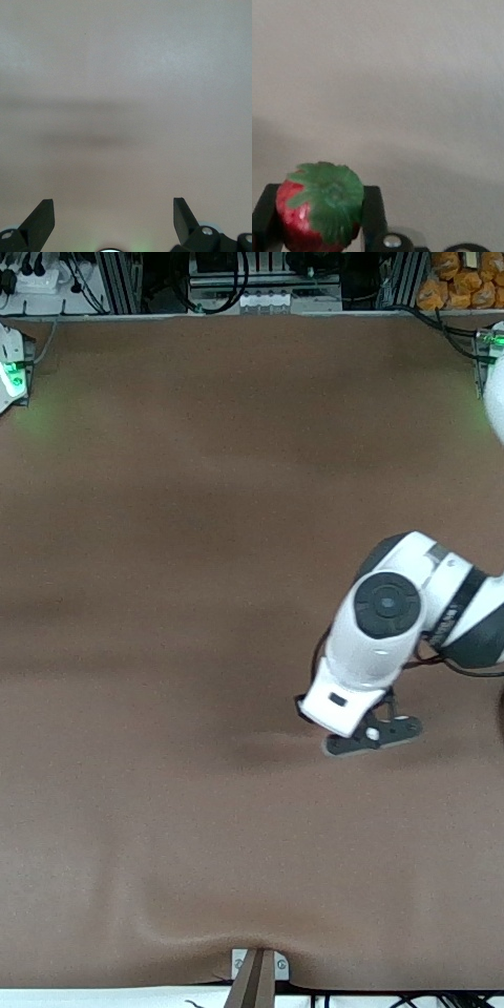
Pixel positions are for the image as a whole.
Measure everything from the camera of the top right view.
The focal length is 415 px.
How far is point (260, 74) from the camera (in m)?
0.223
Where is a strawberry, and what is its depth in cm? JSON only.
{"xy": [318, 211], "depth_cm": 12.7}
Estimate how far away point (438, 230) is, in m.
0.235
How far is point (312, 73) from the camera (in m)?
0.224
